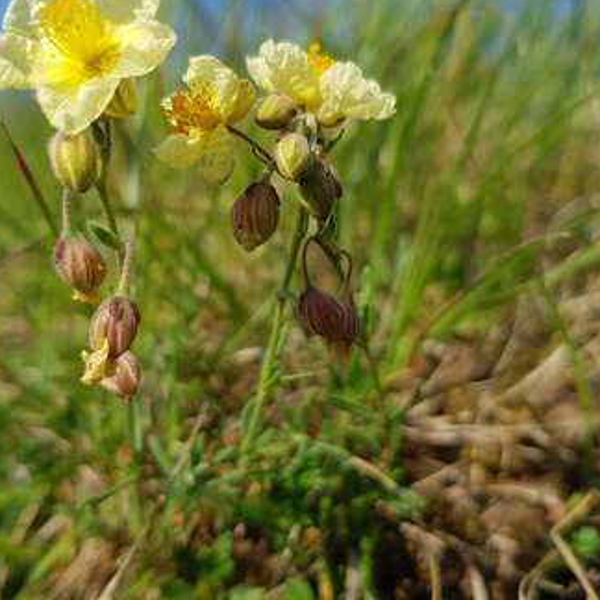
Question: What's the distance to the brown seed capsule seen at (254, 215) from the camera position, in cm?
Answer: 16.1 cm

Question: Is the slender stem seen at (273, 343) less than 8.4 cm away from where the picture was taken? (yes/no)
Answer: No

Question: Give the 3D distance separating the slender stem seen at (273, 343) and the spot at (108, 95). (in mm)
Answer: 37 mm

